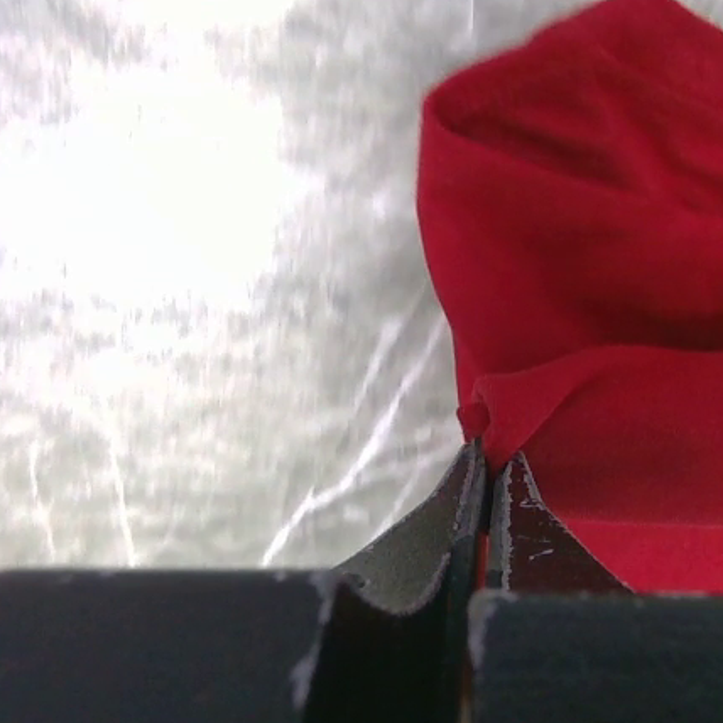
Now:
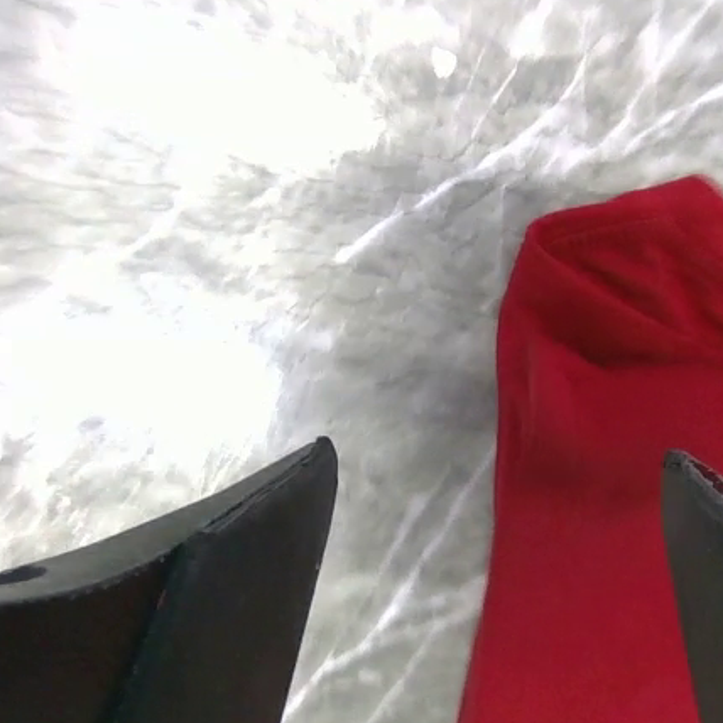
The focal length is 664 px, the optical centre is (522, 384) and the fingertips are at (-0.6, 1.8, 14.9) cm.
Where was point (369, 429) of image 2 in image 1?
[325, 241]
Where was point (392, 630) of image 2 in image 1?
[375, 467]
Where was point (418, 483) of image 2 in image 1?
[389, 304]
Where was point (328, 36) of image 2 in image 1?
out of view
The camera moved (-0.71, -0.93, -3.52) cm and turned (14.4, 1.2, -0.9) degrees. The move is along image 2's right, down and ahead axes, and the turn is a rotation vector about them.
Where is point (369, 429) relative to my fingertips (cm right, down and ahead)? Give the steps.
Match in image 1: (325, 241)
Lens distortion: small
With the camera's turn undone = (325, 241) rotated by (-14.4, -1.2, 0.9) degrees = (315, 407)
Parallax in x = 315 - 369 = -54 px
Pixels from centre = 315 - 522 = -207 px
Depth = (focal length · move right - pixels from centre · move ahead) / parallax = (664 · (-0.71) - (-207) · (-3.52)) / (-54) = (-471.44 - 728.64) / (-54) = -1200.08 / (-54) = 22.2 cm
Right of the camera = (x - centre x) · depth / focal length = (369 - 522) · 22.2 / 664 = -5.1 cm
Down from the camera = (y - centre y) · depth / focal length = (429 - 384) · 22.2 / 664 = 1.5 cm
From the fingertips = (right, down, depth) - fingertips = (-5.1, 1.5, 22.2) - (-0.6, 1.8, 14.9) = (-4.5, -0.3, 7.3) cm
If I closed now, would that point be between the fingertips? no
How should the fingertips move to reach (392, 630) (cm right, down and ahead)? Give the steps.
Match in image 1: (375, 467)
Lens distortion: small
With the camera's turn undone = (375, 467) rotated by (-14.4, -1.2, 0.9) degrees = (347, 644)
Parallax in x = 347 - 392 = -45 px
Pixels from centre = 347 - 522 = -175 px
Depth = (focal length · move right - pixels from centre · move ahead) / parallax = (664 · (-0.71) - (-175) · (-3.52)) / (-45) = (-471.44 - 616) / (-45) = -1087.44 / (-45) = 24.2 cm
Right of the camera = (x - centre x) · depth / focal length = (392 - 522) · 24.2 / 664 = -4.7 cm
Down from the camera = (y - centre y) · depth / focal length = (630 - 384) · 24.2 / 664 = 9.0 cm
From the fingertips = (right, down, depth) - fingertips = (-4.7, 9.0, 24.2) - (-0.6, 1.8, 14.9) = (-4.1, 7.2, 9.3) cm
If I closed now, would that point be between the fingertips? no
